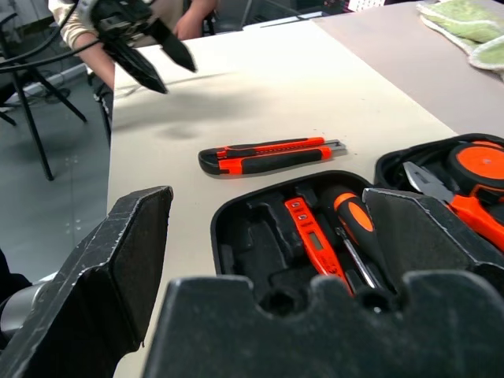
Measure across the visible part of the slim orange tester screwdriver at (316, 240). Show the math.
Physical size ≈ 1.8 cm
Edges: (305, 246), (326, 236)
Size in the image = √((326 − 305)² + (246 − 236)²) = 23 px
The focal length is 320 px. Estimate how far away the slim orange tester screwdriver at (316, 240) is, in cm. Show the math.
Depth = focal length × physical size / size in the image = 320 × 1.8 / 23 = 25.0 cm
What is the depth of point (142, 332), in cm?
6.8
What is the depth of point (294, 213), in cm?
25.4
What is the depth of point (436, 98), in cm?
40.2
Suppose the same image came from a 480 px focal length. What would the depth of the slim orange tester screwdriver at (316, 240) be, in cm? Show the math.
Depth = focal length × physical size / size in the image = 480 × 1.8 / 23 = 37.6 cm
